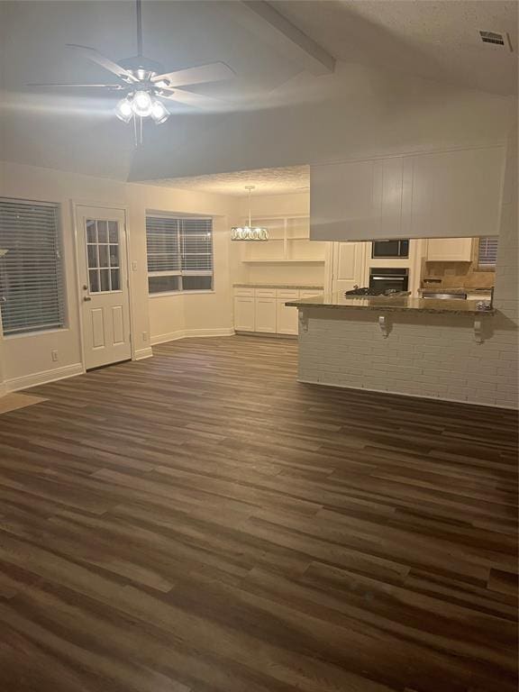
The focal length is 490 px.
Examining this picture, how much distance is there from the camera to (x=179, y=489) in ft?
10.2

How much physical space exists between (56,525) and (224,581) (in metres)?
1.08

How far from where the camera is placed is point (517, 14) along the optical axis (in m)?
2.53

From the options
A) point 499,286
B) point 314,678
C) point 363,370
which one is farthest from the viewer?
point 363,370

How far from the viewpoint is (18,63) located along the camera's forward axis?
160 inches

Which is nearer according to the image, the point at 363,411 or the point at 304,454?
the point at 304,454

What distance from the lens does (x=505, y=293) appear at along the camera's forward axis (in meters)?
4.57

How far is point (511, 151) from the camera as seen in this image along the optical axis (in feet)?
14.4

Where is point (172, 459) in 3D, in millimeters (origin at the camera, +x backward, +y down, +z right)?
(-3574, 822, -632)

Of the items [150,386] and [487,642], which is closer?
[487,642]

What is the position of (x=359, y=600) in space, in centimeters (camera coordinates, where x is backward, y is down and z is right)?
(-213, 110, 43)

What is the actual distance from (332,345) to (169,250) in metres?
4.15

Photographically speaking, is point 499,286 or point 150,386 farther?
point 150,386

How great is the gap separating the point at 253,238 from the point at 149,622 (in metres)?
6.12

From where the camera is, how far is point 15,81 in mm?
4246

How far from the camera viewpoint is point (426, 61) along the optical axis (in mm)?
3881

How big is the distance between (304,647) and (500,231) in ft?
13.1

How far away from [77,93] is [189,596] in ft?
14.8

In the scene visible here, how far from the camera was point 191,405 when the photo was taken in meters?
4.87

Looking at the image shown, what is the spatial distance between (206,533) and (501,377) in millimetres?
3409

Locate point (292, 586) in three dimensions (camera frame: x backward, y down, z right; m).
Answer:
(-2.22, 1.09, 0.15)

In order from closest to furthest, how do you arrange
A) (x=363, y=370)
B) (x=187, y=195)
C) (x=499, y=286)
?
(x=499, y=286) → (x=363, y=370) → (x=187, y=195)

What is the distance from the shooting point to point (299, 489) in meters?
3.10
